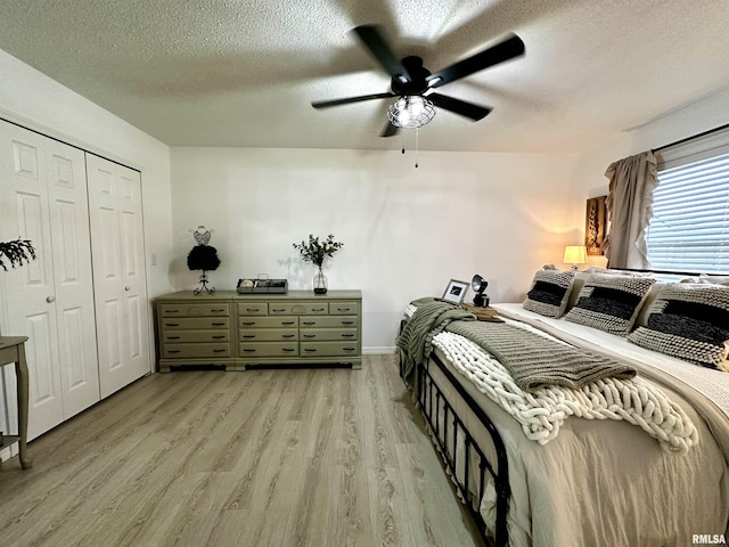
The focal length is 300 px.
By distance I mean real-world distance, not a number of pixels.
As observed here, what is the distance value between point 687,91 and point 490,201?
173 cm

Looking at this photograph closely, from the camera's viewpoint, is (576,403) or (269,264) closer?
(576,403)

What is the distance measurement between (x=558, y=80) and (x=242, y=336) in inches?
138

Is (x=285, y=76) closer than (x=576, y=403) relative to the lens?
No

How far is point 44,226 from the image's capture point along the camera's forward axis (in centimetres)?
203

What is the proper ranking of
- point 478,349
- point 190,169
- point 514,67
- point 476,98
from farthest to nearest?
point 190,169 → point 476,98 → point 514,67 → point 478,349

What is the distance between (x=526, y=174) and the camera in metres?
3.62

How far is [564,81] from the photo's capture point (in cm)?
207

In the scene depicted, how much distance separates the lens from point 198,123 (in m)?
2.79

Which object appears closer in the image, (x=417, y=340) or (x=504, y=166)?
(x=417, y=340)

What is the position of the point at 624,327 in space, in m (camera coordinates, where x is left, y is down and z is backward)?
(-1.74, 0.36, -1.97)

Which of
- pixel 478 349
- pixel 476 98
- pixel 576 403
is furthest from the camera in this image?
pixel 476 98

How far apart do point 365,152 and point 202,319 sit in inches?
103

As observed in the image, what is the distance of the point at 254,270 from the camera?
11.7ft

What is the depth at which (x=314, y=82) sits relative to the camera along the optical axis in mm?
2092

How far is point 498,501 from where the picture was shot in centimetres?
107

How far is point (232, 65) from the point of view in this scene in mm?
1925

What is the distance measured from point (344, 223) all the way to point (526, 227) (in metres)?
2.25

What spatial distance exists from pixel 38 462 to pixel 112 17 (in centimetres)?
258

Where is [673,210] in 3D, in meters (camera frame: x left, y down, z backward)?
(-2.71, -0.55, -2.59)

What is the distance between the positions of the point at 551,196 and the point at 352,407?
3.38 m

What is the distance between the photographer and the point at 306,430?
212 centimetres

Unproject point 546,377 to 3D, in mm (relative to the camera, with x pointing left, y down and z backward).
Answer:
(-666, 382, -1084)
